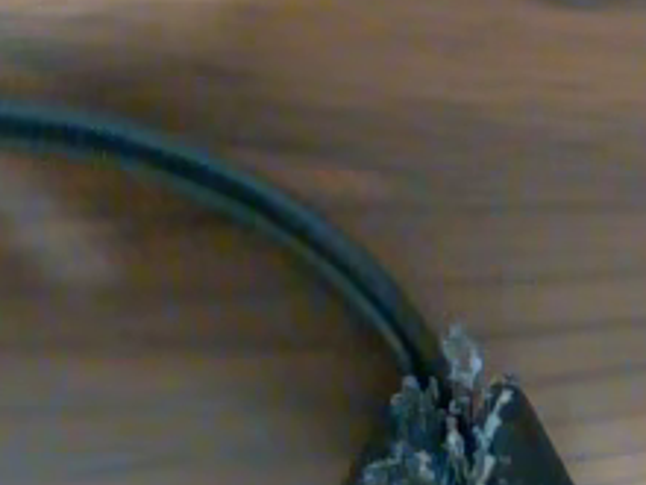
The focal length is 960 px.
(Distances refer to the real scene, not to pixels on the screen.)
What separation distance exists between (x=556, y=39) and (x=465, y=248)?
0.02 m

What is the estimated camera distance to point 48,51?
8.8 cm

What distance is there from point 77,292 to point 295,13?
33 millimetres

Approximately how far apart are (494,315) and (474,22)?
0.03 m

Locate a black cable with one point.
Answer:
(92, 136)

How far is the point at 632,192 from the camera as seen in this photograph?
0.333ft

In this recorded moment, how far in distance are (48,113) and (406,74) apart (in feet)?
0.11

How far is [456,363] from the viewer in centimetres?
10.1

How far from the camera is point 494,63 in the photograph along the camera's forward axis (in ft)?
0.31

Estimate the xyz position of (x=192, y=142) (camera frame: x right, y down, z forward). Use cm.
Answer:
(-1.2, -1.0, 9.2)

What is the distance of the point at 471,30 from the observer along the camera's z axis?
9.5cm

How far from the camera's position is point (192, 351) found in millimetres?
96

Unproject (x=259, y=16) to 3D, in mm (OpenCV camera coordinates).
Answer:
(-6, -22, 91)

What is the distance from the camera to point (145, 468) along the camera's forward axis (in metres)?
0.10

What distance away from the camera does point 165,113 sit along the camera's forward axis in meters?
0.09
